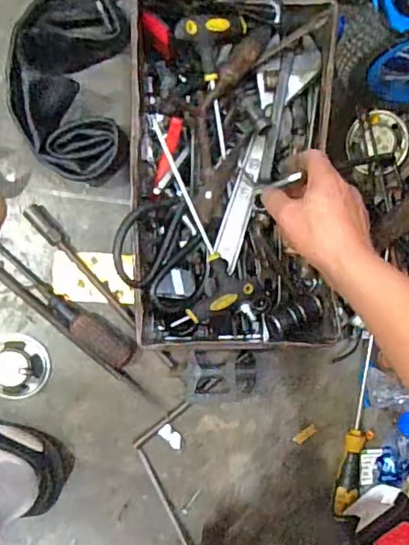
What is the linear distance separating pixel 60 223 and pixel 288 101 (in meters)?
0.30

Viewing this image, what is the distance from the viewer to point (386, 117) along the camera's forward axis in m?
0.67

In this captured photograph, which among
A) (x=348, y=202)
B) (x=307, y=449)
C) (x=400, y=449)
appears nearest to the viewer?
(x=348, y=202)

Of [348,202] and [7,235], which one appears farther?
[7,235]

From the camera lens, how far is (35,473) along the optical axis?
2.103ft

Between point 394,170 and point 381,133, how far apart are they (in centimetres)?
4.7

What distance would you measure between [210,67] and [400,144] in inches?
9.59

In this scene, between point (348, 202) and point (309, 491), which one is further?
point (309, 491)

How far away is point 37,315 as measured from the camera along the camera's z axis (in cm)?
68.7

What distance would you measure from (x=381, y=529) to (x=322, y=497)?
9.3 cm

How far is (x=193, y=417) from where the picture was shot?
2.229 ft

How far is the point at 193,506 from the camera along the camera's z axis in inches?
26.75

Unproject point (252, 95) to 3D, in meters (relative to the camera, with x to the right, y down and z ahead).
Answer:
(0.056, -0.196, 0.643)

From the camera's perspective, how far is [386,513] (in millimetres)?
590

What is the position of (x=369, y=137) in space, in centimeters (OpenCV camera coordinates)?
(19.8, -16.1, 66.5)

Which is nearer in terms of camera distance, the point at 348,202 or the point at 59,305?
the point at 348,202

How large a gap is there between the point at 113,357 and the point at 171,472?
0.16m

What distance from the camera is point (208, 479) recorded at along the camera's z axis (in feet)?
2.23

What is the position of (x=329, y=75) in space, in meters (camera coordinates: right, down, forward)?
(0.130, -0.200, 0.580)

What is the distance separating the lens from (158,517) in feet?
2.23

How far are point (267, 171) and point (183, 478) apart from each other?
38.4 centimetres

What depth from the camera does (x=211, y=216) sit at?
61.5cm

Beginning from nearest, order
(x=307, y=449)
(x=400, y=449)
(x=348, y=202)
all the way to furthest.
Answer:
(x=348, y=202) < (x=400, y=449) < (x=307, y=449)
